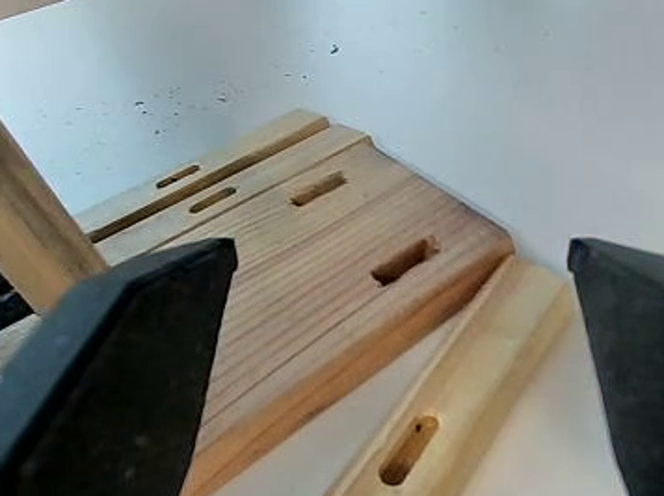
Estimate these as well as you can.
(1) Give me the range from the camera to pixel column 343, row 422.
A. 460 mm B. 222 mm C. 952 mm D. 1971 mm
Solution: B
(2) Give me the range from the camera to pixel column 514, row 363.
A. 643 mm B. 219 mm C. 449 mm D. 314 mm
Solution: B
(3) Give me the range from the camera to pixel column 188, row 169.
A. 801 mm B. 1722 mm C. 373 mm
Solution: C
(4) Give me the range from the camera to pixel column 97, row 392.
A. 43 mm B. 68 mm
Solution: B
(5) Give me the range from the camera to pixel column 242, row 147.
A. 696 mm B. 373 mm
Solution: B
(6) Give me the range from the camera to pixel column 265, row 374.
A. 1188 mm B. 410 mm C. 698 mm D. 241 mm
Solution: D
